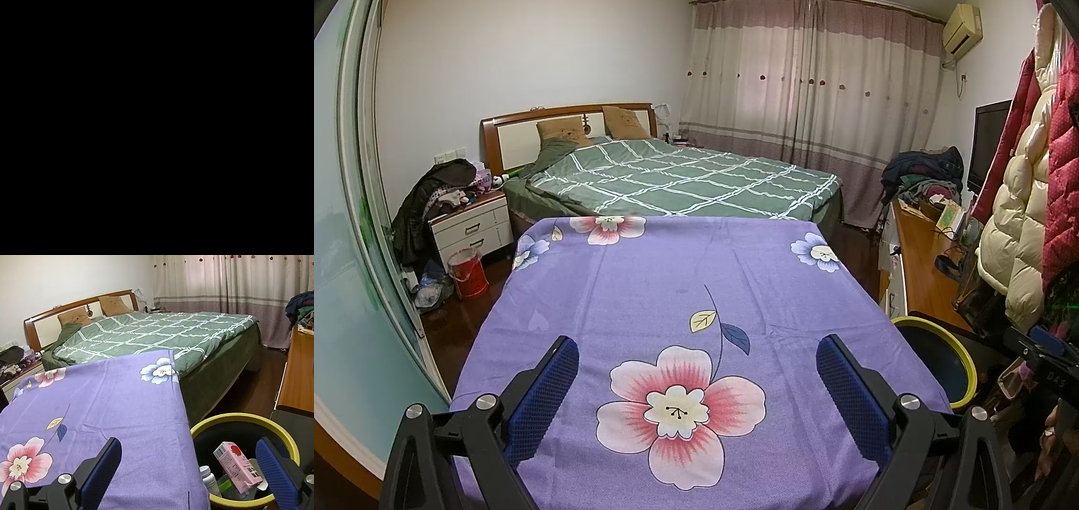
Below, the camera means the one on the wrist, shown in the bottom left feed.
1. Checking: how far is the yellow-rimmed trash bin seen at (244,418) from my camera right now, in mm? Leave out the unit.
395
2. Estimate, in the real 3D scene, the distance from the pink carton seen at (236,466) to the yellow-rimmed trash bin seen at (244,418). Measure in mm. Leave out the unit.
114
3. Report the depth value at point (189,304). Measure in mm. Leave out the unit.
3186
4. how far the wooden sideboard seen at (302,379) from the white bottle seen at (209,477)
Measure in mm. Leave out the unit.
694
5. Which of the wooden sideboard seen at (302,379) and the pink carton seen at (236,466) is at the greater distance from the camera?
wooden sideboard
6. Does the camera see the white bottle seen at (209,477) at a greater distance than point (293,466)? (yes/no)
Yes.
